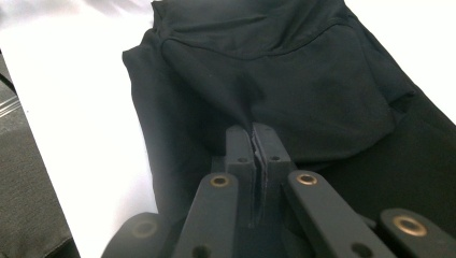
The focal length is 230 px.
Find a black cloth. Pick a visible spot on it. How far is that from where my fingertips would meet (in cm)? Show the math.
Where the fingertips would meet: pixel (246, 142), depth ≈ 11.2 cm
Black cloth: pixel (279, 63), depth ≈ 20.1 cm
Ahead = object depth - fingertip depth = 20.1 - 11.2 = 8.9 cm
Right of the fingertips ≈ 3.6 cm
Down from the fingertips ≈ -6.2 cm
Distance = √(ahead² + right² + down²) = √(8.9² + 3.6² + (-6.2)²) = 11.4 cm
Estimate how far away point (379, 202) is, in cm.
12.7
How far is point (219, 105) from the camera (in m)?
0.173
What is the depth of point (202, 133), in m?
0.170
